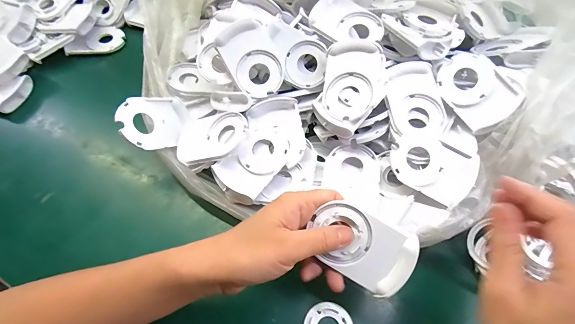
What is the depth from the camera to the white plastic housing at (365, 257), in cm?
24.9
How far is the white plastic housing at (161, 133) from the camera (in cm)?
34.5
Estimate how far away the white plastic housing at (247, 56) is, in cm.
35.4
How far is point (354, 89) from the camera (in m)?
0.326
